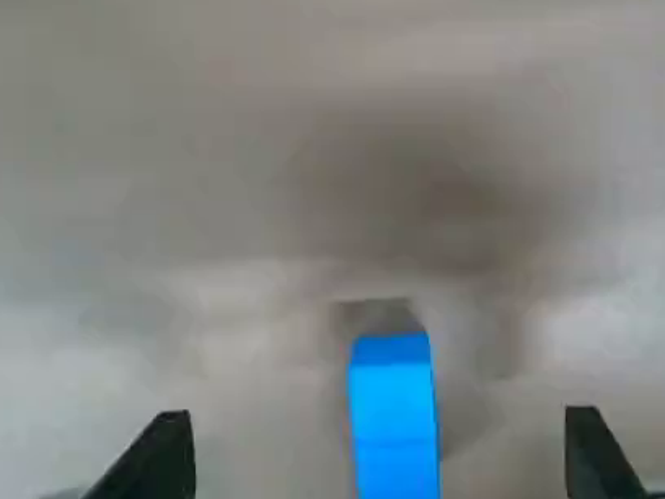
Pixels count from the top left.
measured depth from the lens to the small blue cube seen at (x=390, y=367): 14 cm.
